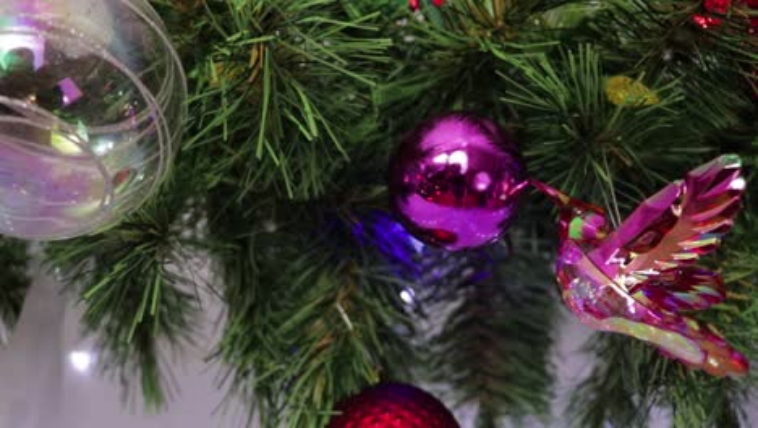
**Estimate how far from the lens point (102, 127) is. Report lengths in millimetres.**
I'd say 531 mm.

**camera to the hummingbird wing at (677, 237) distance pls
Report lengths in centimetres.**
Maybe 53.9 cm.

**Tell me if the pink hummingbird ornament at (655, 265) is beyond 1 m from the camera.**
nope

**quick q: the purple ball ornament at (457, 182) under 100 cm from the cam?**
yep

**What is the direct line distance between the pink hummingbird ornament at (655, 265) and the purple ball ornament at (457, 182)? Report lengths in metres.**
That's roughly 0.105 m.

